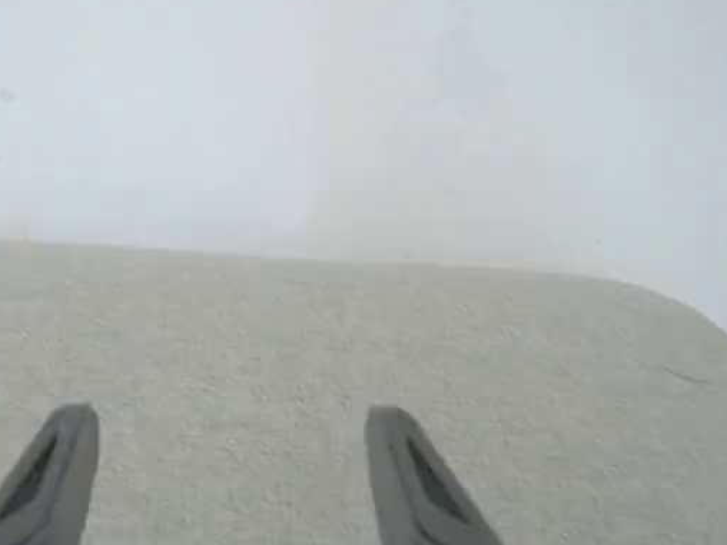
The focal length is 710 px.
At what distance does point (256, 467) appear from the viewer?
24.8 centimetres

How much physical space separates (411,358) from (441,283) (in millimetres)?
87

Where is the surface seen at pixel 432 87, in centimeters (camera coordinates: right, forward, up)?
(4.4, 50.8, 12.4)

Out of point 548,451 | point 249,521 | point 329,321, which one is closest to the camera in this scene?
point 249,521

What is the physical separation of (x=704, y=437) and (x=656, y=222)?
29.0 cm

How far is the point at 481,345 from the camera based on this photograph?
351 mm

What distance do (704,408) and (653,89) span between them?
260 millimetres

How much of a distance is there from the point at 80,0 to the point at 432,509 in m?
0.46

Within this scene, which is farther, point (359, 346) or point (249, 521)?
point (359, 346)

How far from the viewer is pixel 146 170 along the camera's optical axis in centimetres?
51.7

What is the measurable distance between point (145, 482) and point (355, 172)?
1.127 feet

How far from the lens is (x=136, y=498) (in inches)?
8.81

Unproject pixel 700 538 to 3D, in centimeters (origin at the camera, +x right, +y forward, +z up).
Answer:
(11.9, 26.6, -9.5)

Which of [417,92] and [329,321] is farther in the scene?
[417,92]

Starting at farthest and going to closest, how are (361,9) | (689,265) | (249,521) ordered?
1. (689,265)
2. (361,9)
3. (249,521)

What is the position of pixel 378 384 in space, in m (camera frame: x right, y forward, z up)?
(0.006, 0.306, -0.048)

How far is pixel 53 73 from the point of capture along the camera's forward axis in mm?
472

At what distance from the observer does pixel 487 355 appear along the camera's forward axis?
34.5 cm

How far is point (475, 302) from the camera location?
0.39m

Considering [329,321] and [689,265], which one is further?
[689,265]

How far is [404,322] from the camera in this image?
359mm

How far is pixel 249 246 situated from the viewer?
0.56 metres

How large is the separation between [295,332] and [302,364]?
0.03m
